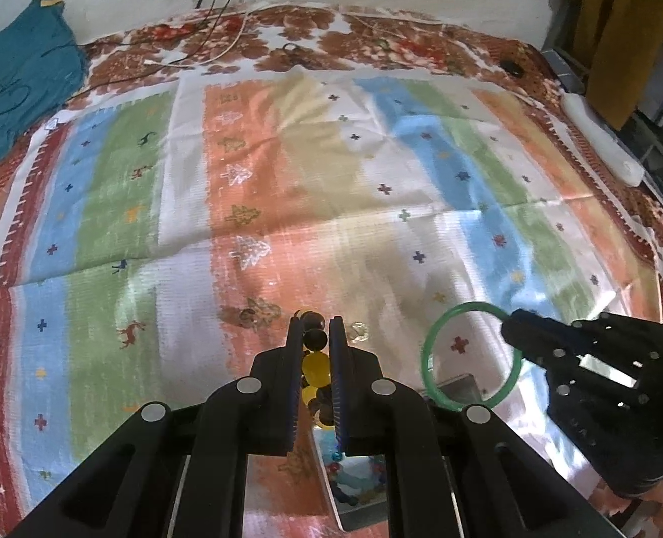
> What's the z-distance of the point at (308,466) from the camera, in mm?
It's 230 millimeters away.
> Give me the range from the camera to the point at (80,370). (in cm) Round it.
Depth: 22 centimeters.
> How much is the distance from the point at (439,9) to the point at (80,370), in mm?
They're about 1276 millimeters apart.
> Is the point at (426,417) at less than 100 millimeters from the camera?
yes
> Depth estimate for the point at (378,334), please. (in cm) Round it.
Depth: 31 centimeters.
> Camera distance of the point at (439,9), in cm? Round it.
Its depth is about 72 centimeters.
